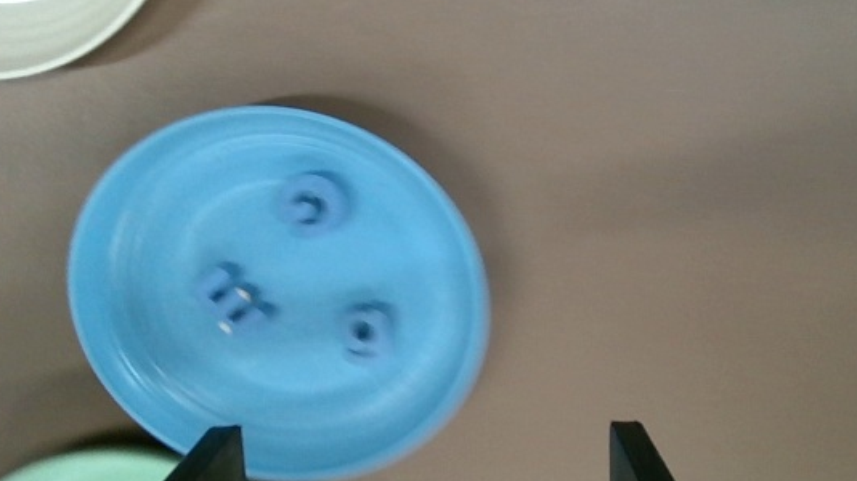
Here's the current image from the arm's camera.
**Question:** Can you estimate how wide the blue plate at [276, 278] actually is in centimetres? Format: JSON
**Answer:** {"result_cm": 19.8}

